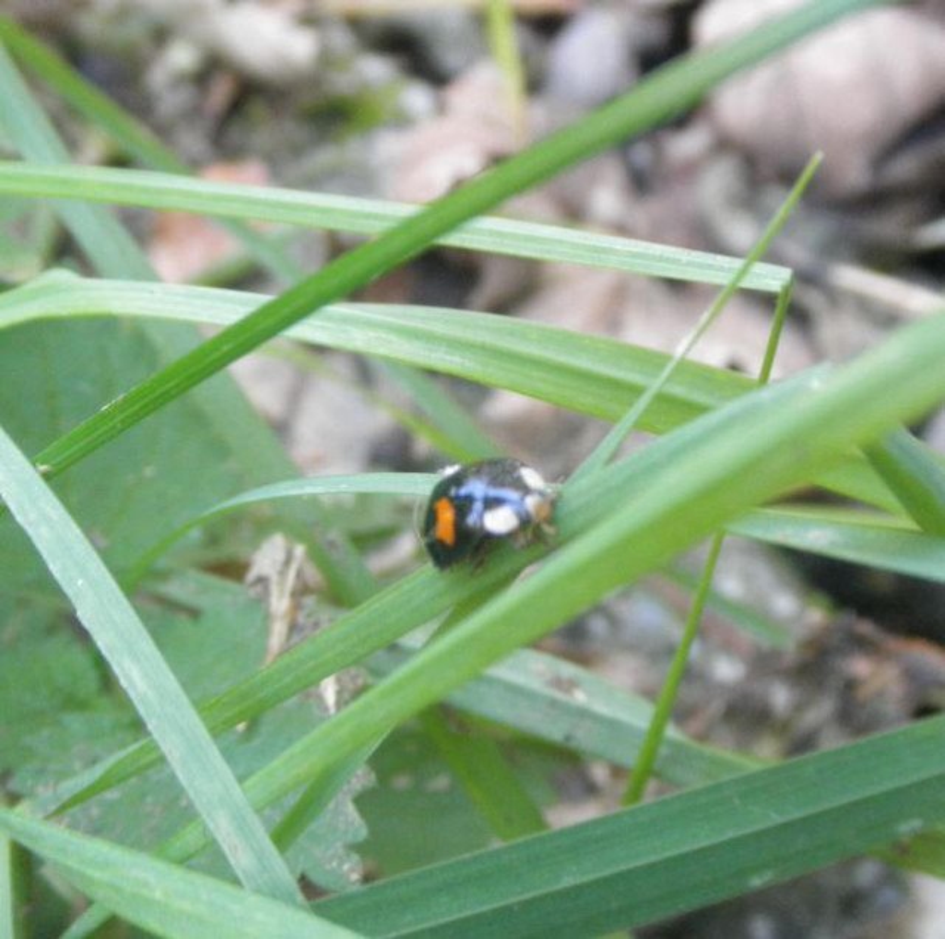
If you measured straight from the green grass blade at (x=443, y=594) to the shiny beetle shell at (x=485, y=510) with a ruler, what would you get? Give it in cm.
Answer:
0.7
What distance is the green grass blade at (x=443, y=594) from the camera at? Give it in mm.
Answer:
85
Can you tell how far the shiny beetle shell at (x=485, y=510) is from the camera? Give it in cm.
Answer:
9.1
